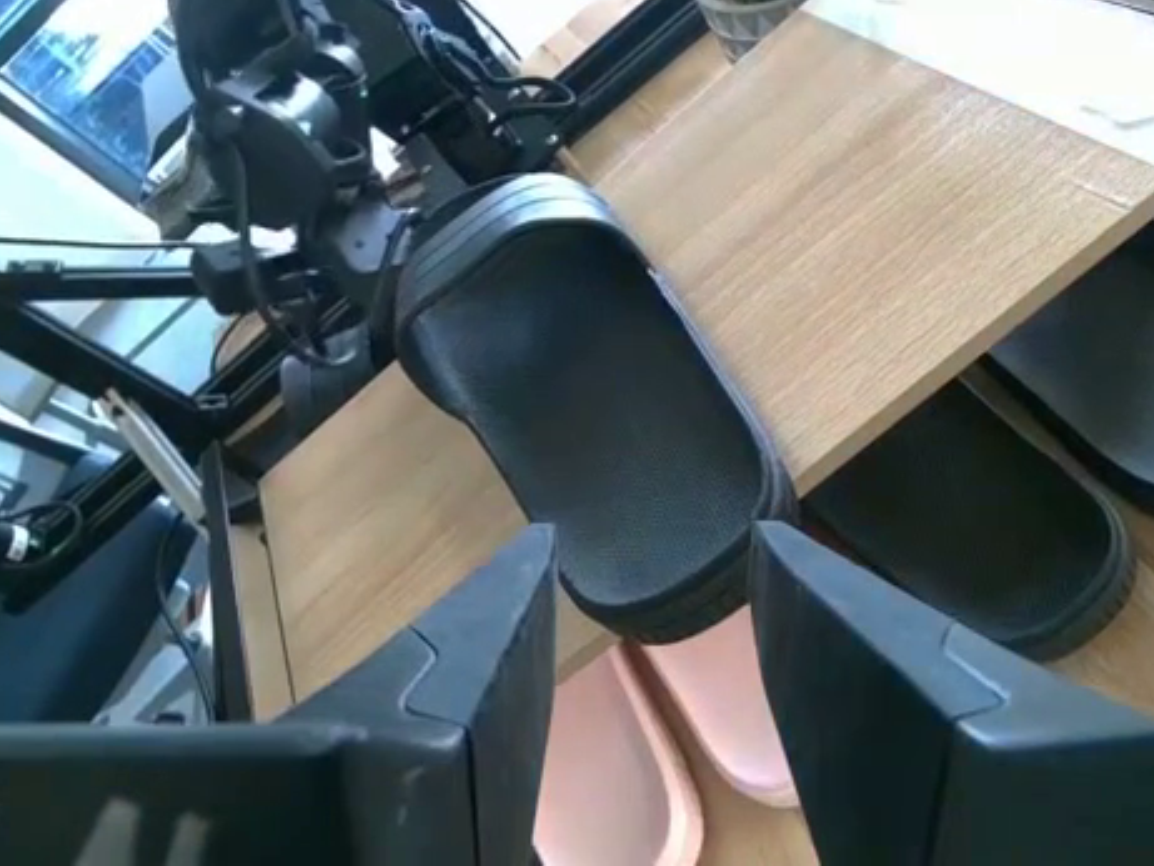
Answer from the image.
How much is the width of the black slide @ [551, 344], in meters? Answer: Maybe 0.081 m.
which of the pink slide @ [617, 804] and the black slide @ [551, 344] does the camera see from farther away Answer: The farther one is the pink slide.
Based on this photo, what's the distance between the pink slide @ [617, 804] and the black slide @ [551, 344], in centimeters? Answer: Roughly 21.5 cm.
